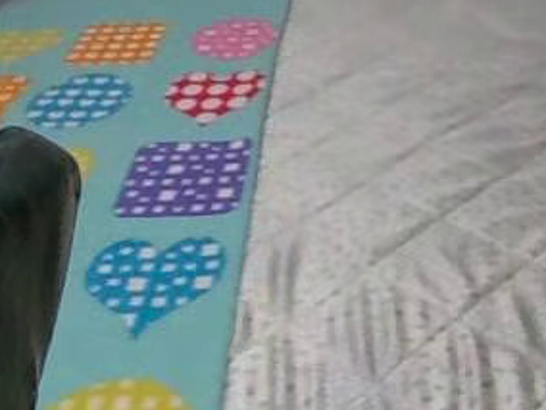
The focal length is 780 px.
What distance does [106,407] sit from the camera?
23.23 inches

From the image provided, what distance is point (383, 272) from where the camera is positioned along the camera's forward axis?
0.674m

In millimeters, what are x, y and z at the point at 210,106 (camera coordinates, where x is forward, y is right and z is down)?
(932, -74, -117)

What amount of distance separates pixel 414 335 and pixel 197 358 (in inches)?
6.59

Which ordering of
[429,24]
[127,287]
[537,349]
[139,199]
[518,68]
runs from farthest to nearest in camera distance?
1. [429,24]
2. [518,68]
3. [139,199]
4. [127,287]
5. [537,349]

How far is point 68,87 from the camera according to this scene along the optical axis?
1002 millimetres

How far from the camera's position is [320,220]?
2.430ft

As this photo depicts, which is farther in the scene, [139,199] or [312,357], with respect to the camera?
[139,199]

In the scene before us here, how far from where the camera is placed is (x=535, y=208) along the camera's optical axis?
0.723 meters

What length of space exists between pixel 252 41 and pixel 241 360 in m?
0.564

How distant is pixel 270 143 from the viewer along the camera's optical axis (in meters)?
0.862

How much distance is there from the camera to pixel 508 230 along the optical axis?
0.701 metres

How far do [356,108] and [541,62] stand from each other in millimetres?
242

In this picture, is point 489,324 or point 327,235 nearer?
point 489,324

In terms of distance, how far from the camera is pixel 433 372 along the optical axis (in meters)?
0.582

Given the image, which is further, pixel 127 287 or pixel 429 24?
pixel 429 24

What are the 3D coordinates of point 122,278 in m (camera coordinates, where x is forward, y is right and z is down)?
(0.705, -0.133, 0.064)

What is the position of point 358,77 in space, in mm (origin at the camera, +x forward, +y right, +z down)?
(962, 105, -156)

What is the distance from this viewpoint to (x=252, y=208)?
76.9 cm

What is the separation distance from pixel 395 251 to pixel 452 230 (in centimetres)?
5.9

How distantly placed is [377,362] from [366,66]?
0.486 meters

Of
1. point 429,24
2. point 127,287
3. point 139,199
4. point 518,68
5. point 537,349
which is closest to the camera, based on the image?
point 537,349

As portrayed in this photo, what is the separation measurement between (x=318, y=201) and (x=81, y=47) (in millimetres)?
502
